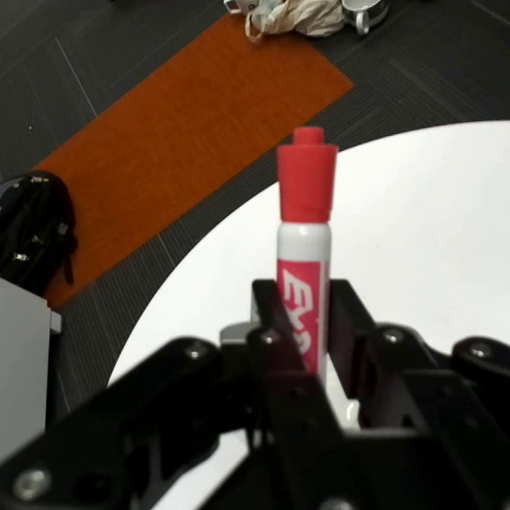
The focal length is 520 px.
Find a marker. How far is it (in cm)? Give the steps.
Pixel: (306, 158)
Opposite edges: (278, 253), (330, 255)
Span in the image = √((330 − 278)² + (255 − 253)²) = 52 px
Actual span ≈ 1.6 cm
Depth = focal length × actual span ÷ span in the image = 520 × 1.6 ÷ 52 = 16.0 cm
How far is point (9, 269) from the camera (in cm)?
146.0
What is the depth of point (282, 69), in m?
1.539
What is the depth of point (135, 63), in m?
1.846
